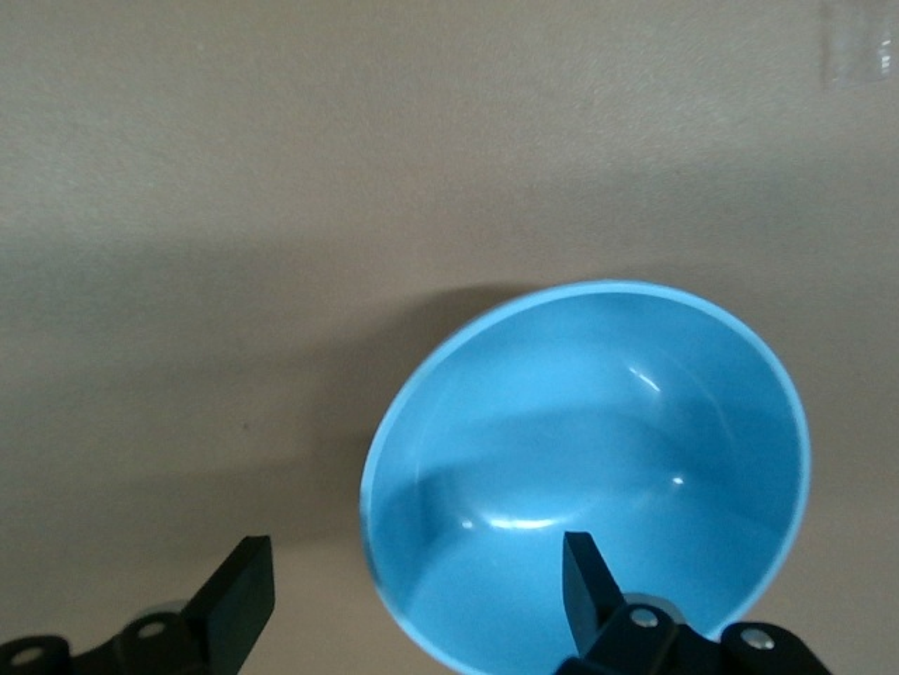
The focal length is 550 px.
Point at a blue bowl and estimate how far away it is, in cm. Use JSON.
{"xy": [620, 411], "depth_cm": 19.7}
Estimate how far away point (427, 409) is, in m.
0.189
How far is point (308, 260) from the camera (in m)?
0.183
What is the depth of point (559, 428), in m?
0.199
